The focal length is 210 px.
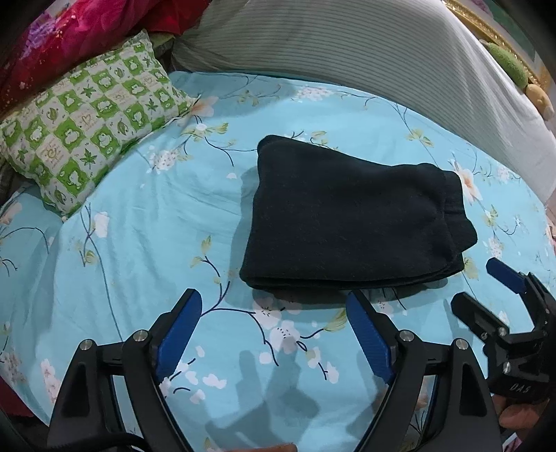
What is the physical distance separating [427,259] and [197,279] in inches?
8.99

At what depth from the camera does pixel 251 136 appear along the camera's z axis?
0.324 meters

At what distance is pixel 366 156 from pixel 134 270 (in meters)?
0.368

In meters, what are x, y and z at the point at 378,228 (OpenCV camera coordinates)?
(0.095, -0.004, 0.180)

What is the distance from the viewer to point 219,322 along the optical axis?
0.573 feet

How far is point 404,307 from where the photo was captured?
186 millimetres

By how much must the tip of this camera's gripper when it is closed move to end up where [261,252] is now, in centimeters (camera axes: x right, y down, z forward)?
(-1.0, -1.9, 3.5)

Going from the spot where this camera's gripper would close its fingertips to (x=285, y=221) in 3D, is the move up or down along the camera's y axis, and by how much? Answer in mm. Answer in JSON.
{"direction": "up", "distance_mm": 44}

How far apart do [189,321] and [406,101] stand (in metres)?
0.592

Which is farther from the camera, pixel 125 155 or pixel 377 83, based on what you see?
pixel 377 83

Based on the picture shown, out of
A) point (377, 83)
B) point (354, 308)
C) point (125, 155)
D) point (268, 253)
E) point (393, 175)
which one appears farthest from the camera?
point (377, 83)

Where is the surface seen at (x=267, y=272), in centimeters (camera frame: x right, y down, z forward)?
(-0.5, 2.9, 15.7)

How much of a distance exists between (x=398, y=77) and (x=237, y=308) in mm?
563

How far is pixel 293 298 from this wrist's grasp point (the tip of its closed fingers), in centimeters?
7.0

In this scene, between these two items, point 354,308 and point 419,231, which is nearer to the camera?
point 354,308

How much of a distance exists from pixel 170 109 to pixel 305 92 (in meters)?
0.284

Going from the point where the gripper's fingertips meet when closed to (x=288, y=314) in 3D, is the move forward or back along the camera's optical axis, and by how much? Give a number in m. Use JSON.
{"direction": "forward", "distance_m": 0.054}

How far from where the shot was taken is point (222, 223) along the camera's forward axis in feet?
0.775

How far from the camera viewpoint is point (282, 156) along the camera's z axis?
214 mm

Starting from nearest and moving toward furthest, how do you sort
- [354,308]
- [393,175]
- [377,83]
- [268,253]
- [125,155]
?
[354,308], [268,253], [393,175], [125,155], [377,83]

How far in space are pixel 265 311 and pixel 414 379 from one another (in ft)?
0.495

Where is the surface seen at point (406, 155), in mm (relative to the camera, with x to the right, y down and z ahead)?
(248, -144, 328)

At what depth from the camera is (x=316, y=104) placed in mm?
371

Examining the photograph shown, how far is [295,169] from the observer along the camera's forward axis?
20.7 cm

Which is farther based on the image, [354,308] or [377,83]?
[377,83]

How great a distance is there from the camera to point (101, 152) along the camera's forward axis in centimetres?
22.8

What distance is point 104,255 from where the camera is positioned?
0.619 ft
